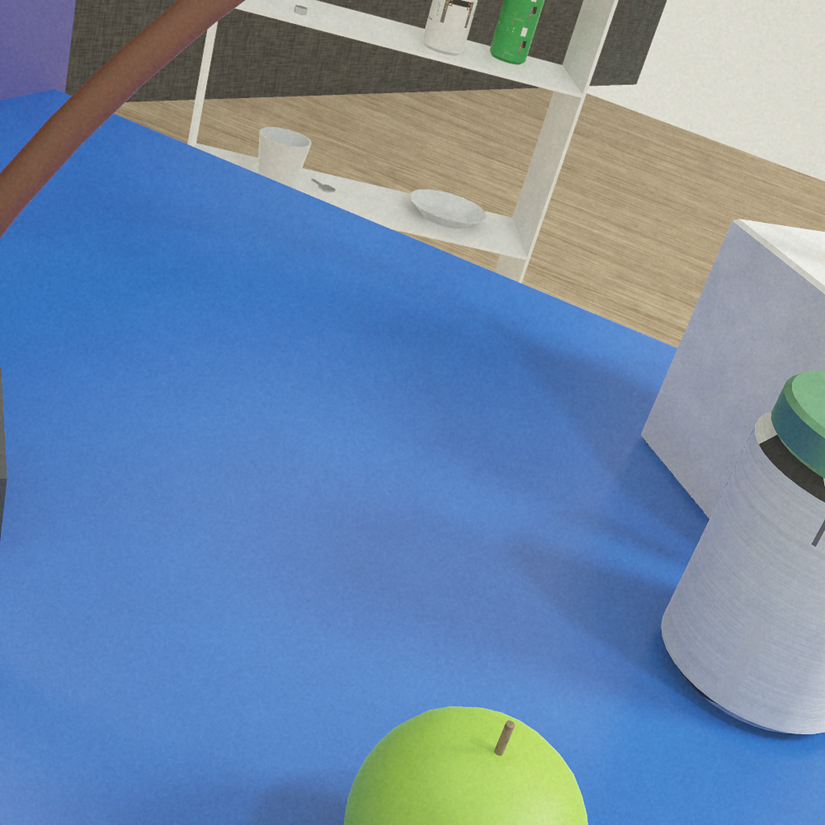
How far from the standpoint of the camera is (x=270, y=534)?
448mm

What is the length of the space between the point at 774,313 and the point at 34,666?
13.36 inches

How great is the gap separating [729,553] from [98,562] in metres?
0.224

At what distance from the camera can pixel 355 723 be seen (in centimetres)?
37.5

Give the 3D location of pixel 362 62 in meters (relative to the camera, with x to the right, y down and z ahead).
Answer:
(-0.164, -1.153, 3.806)

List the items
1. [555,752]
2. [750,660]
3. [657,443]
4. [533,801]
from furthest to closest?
1. [657,443]
2. [750,660]
3. [555,752]
4. [533,801]

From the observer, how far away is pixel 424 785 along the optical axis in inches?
11.30

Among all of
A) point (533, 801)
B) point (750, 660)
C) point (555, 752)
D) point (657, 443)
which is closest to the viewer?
point (533, 801)

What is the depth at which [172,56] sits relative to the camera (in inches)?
14.97

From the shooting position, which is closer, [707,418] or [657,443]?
[707,418]

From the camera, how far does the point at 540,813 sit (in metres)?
0.287

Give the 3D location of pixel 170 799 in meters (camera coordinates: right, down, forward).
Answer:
(-0.069, 0.111, 0.330)

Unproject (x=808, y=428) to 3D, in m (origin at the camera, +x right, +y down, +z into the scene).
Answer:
(0.131, 0.005, 0.383)

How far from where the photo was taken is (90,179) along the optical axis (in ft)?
2.300

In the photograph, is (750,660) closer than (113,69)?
No

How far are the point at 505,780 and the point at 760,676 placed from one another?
157 millimetres

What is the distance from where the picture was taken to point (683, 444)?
0.566 meters

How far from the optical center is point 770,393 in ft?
1.676

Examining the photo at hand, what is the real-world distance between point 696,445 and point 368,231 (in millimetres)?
287

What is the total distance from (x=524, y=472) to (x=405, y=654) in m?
0.153

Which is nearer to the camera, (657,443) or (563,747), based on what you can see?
(563,747)

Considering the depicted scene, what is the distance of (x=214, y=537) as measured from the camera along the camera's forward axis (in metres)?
0.438

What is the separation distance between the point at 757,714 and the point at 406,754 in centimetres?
17.5
